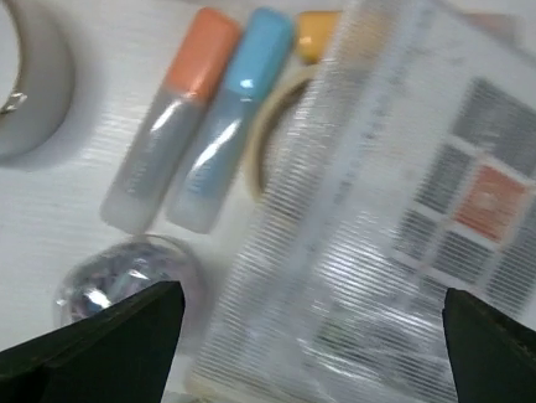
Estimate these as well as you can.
[INFO] the orange-capped highlighter @ (171,123) maximum length: 119 mm.
[INFO] the orange-capped highlighter @ (171,123) width: 25 mm.
[INFO] the orange-capped highlighter @ (171,123) to the tape roll @ (34,110) straight line: 60 mm.
[INFO] lens-to-blue-capped marker @ (203,179) distance: 250 mm.
